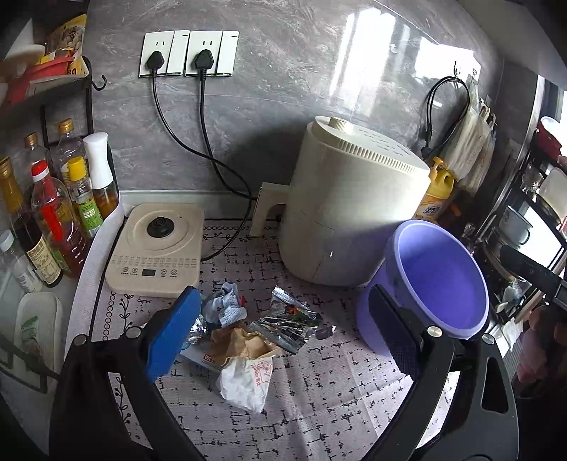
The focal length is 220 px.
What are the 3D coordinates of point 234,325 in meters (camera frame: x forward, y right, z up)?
(0.255, -0.062, -0.125)

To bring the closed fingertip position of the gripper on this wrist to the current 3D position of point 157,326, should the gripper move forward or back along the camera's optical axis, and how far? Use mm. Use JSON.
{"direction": "back", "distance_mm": 58}

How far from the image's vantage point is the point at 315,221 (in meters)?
0.308

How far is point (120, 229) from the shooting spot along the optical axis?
1.247 ft

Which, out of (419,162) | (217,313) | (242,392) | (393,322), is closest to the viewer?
(393,322)

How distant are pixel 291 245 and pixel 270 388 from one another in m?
0.229

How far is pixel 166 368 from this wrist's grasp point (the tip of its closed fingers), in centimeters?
8.3

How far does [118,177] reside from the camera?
37.6 centimetres

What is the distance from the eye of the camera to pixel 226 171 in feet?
1.449

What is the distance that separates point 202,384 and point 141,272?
199 mm

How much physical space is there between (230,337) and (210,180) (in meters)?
0.332

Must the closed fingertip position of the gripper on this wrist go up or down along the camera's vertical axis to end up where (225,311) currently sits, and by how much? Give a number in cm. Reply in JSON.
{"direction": "down", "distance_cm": 6.7}

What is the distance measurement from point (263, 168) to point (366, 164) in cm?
26.8

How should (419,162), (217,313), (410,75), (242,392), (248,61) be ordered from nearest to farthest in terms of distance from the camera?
(242,392)
(217,313)
(419,162)
(248,61)
(410,75)

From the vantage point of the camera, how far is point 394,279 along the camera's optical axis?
0.220 m

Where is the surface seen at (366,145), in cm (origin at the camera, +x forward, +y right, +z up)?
(25.5, 11.0, 10.7)

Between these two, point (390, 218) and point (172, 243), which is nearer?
point (390, 218)

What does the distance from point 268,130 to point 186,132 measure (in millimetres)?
163

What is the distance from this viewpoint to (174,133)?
35.9cm

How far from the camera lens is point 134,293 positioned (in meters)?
0.273

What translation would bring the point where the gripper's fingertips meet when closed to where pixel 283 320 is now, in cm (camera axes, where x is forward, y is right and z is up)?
(12.4, 0.1, -8.0)

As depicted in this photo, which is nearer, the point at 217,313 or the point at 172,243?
the point at 217,313

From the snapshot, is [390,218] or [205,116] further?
[205,116]

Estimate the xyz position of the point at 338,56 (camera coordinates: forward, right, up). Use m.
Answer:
(0.319, 0.109, 0.335)

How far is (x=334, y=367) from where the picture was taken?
0.893 feet

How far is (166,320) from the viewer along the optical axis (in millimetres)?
78

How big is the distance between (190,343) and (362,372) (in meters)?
0.258
